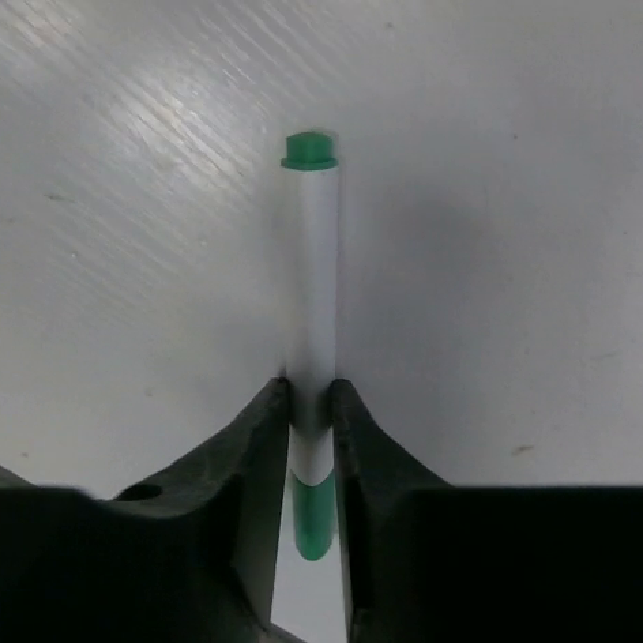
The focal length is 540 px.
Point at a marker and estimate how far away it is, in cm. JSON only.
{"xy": [309, 166], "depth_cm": 12.2}
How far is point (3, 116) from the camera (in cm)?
12.3
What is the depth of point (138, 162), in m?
0.126
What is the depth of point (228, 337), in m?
0.144
